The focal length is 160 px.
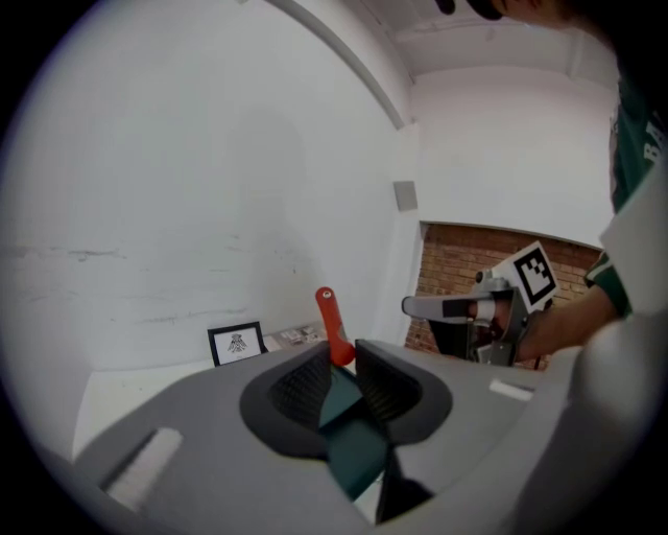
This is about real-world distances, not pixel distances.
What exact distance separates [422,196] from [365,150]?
56.0cm

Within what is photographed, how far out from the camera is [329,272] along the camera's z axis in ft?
2.112

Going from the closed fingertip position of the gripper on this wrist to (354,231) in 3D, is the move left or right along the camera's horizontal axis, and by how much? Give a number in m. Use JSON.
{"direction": "right", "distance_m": 0.080}

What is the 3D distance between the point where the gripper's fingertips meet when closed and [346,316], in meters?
0.706

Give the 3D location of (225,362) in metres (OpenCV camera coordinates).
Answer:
(-0.283, 0.249, 0.321)

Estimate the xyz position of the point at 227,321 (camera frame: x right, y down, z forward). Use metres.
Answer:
(-0.294, 0.150, 0.365)

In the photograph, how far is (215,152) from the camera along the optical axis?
0.269 m

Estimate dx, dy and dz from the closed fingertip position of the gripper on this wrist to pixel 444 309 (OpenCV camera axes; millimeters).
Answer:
(109, -6, 37)

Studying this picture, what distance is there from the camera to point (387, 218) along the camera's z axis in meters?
0.961

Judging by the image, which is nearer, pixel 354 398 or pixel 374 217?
pixel 354 398

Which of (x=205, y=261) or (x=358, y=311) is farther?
(x=358, y=311)

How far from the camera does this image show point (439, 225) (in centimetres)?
103.3

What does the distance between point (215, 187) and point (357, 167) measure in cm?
60.3

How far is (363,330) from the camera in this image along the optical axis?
969 millimetres

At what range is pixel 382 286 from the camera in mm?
1067

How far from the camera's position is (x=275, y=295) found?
47.3 centimetres

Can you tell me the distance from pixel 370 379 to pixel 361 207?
75.1 centimetres

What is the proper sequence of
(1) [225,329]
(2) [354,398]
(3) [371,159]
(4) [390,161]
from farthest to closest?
(4) [390,161], (3) [371,159], (1) [225,329], (2) [354,398]

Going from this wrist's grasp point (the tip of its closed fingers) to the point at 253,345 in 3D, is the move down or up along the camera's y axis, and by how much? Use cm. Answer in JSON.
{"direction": "down", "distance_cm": 17.3}

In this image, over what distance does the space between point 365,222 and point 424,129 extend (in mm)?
1063

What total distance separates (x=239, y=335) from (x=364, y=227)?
27.63 inches

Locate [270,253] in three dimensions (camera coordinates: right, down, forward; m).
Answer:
(-0.190, -0.037, 0.442)

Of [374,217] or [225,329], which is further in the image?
[374,217]

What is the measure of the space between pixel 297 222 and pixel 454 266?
108.4 cm

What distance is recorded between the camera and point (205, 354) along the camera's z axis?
0.317 m

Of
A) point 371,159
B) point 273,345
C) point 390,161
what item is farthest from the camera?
point 390,161

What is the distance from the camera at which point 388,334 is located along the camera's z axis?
108.9 centimetres
